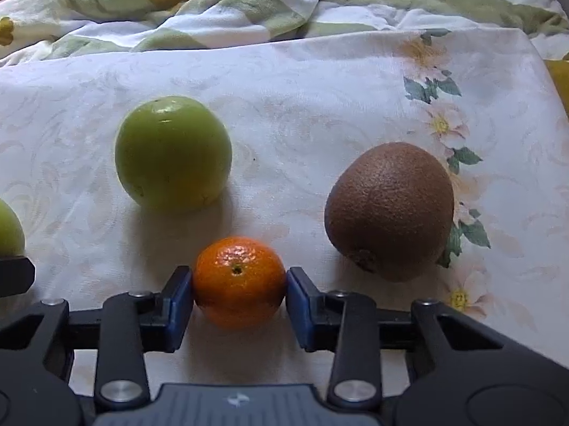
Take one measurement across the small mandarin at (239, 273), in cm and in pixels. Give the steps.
True span ~ 3.2 cm
Opposite edges: (239, 236), (239, 329)
Span in pixels = 329 - 236 = 93 px
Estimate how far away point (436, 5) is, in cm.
52.5
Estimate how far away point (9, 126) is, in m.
0.238
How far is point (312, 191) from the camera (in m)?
0.184
